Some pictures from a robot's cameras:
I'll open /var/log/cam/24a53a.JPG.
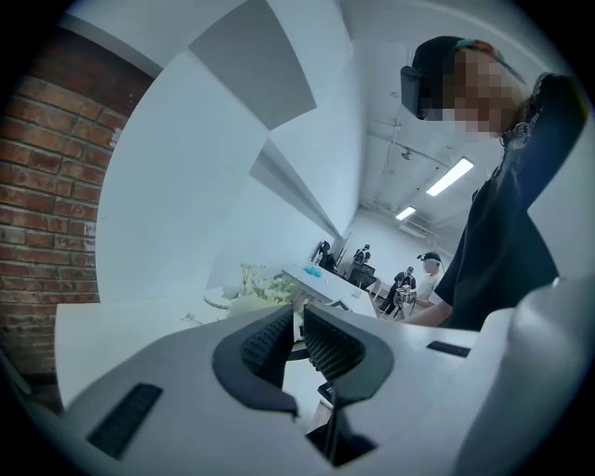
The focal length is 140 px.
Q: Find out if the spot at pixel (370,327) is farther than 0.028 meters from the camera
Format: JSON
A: {"value": true}
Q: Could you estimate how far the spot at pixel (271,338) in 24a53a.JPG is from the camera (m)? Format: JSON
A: {"value_m": 0.077}
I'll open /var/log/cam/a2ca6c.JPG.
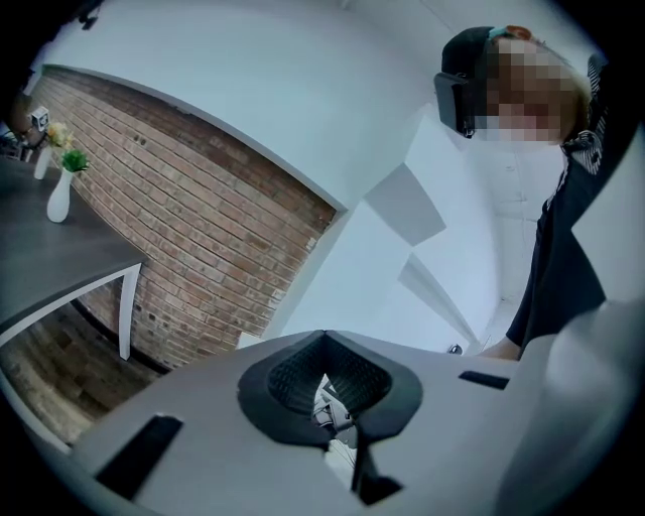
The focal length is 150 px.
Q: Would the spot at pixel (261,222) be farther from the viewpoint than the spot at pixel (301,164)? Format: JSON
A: {"value": true}
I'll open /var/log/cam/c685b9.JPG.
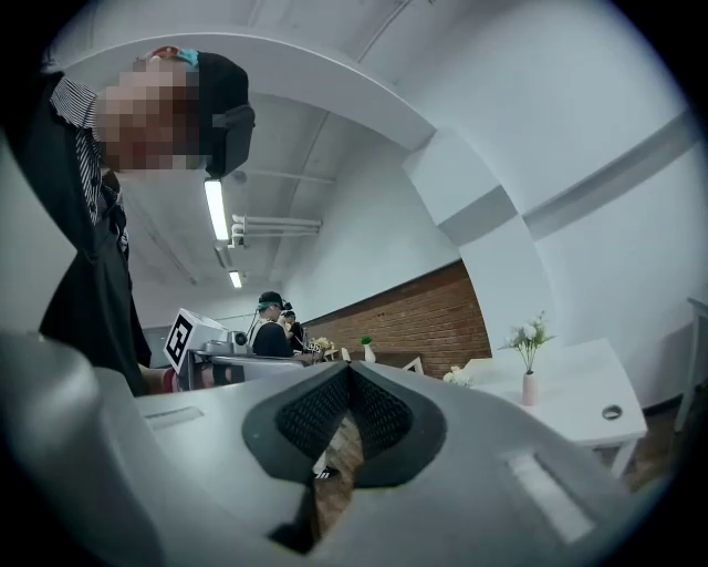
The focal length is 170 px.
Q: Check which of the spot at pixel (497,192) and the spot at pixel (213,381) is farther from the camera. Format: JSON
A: {"value": "spot at pixel (497,192)"}
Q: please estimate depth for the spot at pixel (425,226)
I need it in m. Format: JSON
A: {"value_m": 1.079}
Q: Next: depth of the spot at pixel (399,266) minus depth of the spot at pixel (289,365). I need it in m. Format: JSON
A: {"value_m": 1.148}
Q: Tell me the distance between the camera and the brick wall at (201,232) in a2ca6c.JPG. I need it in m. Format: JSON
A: {"value_m": 0.517}
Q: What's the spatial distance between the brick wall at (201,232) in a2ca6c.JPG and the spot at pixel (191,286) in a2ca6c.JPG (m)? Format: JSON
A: {"value_m": 0.244}
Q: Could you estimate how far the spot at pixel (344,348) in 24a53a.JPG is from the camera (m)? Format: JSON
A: {"value_m": 0.063}
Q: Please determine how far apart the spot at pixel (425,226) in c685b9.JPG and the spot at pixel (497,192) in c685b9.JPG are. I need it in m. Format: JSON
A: {"value_m": 0.552}
